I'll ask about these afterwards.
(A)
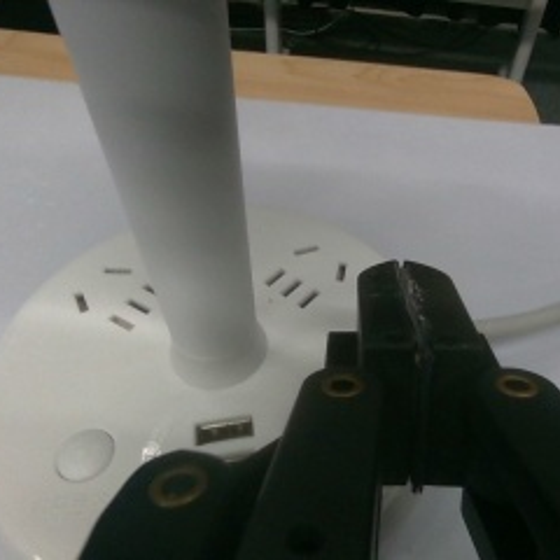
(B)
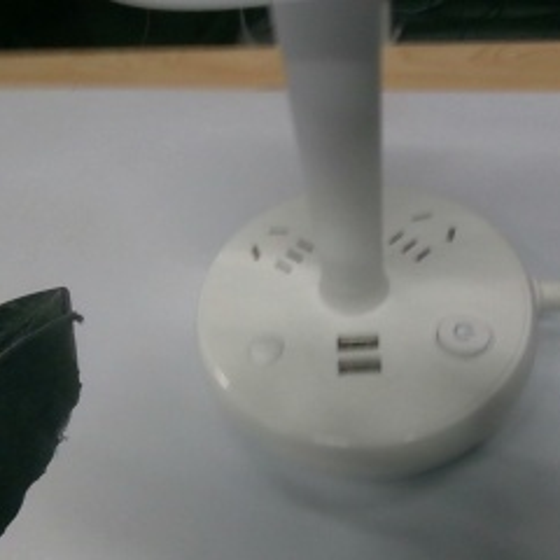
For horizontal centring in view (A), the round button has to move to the right.
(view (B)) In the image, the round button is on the right.
